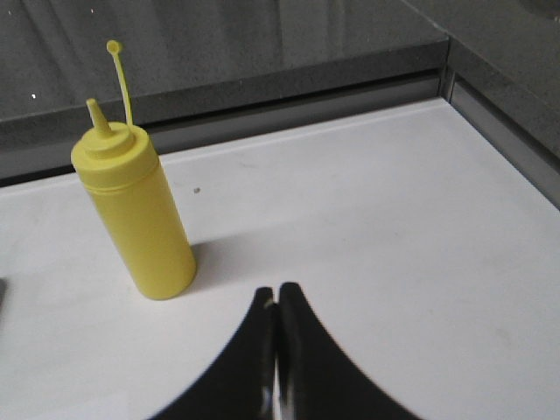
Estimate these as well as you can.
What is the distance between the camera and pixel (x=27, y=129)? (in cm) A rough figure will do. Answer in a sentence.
Pixel (x=27, y=129) sits about 53cm away.

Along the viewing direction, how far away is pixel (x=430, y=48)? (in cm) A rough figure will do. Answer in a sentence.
Its depth is about 57cm.

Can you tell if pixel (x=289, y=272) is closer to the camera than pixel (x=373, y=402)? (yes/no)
No.

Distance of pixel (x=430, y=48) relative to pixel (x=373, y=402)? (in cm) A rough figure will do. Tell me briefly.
approx 59cm

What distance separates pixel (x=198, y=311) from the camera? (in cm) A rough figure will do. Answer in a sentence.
I'd estimate 41cm.

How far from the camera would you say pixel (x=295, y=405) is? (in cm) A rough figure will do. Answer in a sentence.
It's about 7cm away.

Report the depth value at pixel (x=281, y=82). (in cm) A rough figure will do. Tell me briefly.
Approximately 56cm.

